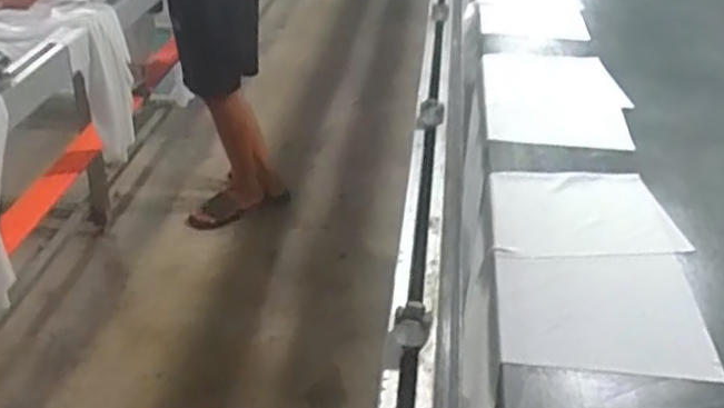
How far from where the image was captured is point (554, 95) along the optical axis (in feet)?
4.369

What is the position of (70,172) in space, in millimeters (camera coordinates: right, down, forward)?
(-660, -71, 1728)

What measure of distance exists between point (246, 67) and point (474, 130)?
1286 mm

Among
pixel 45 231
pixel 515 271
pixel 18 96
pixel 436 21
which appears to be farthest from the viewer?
pixel 45 231

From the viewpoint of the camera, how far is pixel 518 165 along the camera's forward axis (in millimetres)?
1175

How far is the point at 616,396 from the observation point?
776 millimetres

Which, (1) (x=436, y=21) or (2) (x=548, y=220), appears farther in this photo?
(1) (x=436, y=21)

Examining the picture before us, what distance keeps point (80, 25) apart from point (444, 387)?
1.186 m

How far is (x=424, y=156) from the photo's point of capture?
1.108 meters

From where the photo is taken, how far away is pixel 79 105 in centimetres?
167.4

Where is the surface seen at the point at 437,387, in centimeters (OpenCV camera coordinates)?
(7.3, 17.7, 74.2)

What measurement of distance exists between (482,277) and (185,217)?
198.4 centimetres

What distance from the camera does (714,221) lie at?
3.487 feet

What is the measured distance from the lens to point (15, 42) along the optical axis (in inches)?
61.26

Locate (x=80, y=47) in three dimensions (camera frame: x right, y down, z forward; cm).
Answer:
(-57.3, -32.0, 154.9)

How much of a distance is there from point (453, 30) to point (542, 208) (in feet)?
2.083

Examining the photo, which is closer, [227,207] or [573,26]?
[573,26]

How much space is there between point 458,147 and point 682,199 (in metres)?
0.328

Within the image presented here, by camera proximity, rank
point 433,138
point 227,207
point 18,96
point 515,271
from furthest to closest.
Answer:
point 227,207 → point 18,96 → point 433,138 → point 515,271

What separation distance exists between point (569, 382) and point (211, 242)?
7.307 ft

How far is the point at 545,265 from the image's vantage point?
99.3cm

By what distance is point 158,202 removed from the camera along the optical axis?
2783mm

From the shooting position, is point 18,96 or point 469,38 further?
point 469,38
